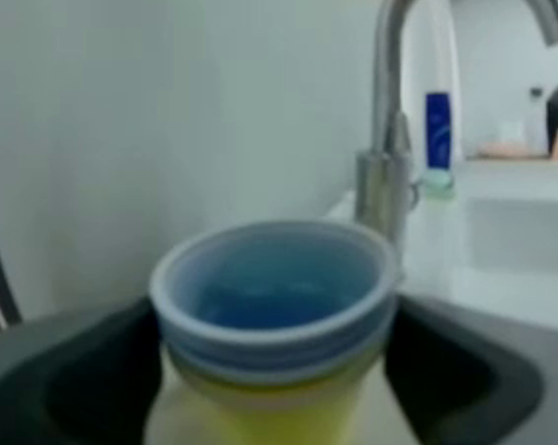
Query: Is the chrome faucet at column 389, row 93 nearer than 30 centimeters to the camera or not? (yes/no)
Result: yes
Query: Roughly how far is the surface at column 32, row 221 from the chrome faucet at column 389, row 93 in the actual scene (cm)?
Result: around 29.3 centimeters
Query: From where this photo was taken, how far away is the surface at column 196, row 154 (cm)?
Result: around 32.1 centimeters
